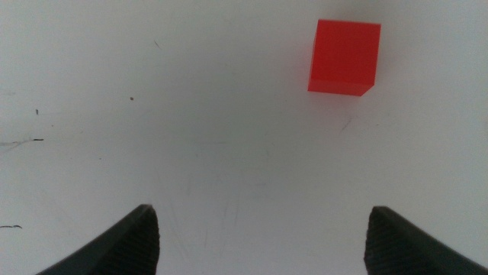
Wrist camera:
- the small matte bright-red cube near (x=346, y=45) target offset from the jaw tips: Right: 73 mm, up: 47 mm, forward: 177 mm
